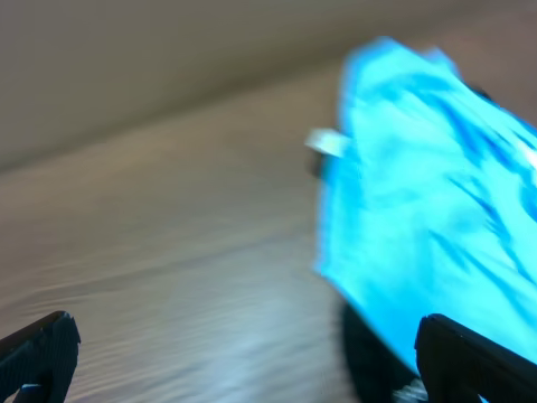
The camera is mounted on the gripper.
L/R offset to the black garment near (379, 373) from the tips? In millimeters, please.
right 94 millimeters

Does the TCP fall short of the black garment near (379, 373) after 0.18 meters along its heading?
no

